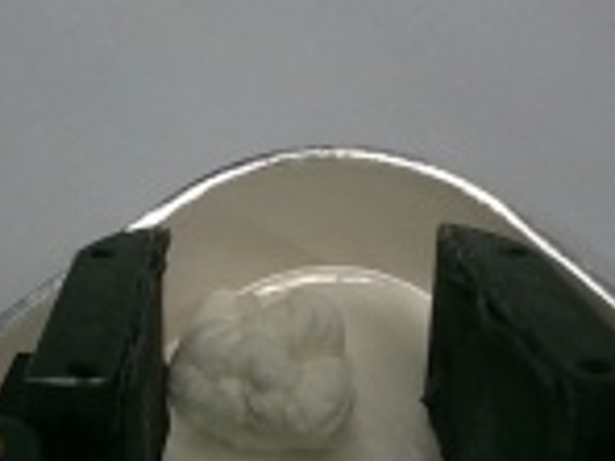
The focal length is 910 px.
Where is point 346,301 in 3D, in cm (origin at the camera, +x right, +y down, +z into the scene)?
(0.5, 0.9, 12.2)

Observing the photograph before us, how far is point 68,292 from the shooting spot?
0.081 meters

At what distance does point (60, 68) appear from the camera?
15.2cm

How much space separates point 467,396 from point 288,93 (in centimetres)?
7.2

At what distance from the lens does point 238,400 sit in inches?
4.01

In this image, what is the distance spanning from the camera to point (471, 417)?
0.284ft

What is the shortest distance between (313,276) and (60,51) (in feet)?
0.212

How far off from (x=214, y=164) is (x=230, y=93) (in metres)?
0.014

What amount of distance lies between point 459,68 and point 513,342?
77mm

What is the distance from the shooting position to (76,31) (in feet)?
0.513

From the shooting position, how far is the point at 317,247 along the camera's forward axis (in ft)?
0.404

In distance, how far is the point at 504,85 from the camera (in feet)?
0.473

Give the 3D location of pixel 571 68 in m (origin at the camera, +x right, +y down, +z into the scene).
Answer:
(0.040, -0.025, 0.145)

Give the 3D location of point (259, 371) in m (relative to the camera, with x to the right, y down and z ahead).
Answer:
(-0.006, 0.016, 0.102)

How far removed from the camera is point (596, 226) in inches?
5.12

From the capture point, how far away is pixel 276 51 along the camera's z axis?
151 mm
